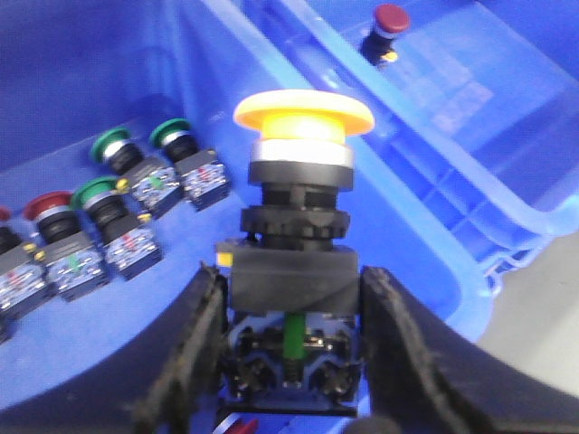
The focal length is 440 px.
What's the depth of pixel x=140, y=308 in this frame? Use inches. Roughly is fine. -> 13 in
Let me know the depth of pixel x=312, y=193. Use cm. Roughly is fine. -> 11 cm
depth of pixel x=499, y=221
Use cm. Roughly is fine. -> 27 cm
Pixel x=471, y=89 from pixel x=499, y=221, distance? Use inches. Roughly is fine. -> 13 in
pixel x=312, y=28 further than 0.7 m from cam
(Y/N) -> N
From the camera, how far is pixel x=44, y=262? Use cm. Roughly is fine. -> 32 cm
